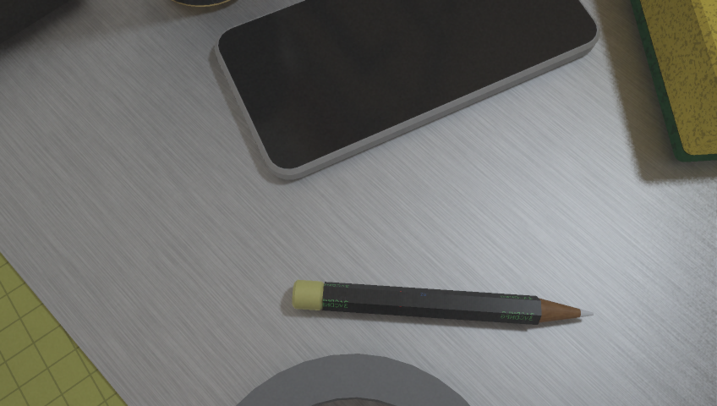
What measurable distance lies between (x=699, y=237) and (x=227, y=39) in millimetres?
210

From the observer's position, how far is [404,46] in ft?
0.82

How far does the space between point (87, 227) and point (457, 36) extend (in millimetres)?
172

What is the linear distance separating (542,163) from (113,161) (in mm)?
177

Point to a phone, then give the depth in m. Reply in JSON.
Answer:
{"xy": [385, 68], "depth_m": 0.246}

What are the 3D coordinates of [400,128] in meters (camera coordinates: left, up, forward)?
(-0.017, 0.031, 0.238)

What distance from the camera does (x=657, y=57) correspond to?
24.9 centimetres

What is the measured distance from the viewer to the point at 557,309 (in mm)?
211

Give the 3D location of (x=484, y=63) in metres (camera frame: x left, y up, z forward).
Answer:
(-0.053, 0.060, 0.248)

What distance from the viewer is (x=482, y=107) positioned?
0.25 metres

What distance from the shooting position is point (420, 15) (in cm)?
25.6

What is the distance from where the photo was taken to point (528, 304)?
0.691 feet

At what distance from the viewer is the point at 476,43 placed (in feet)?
0.82

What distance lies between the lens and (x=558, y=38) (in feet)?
0.83

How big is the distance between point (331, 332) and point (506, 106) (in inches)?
4.75

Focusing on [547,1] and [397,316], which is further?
[547,1]

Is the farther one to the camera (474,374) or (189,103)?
(189,103)
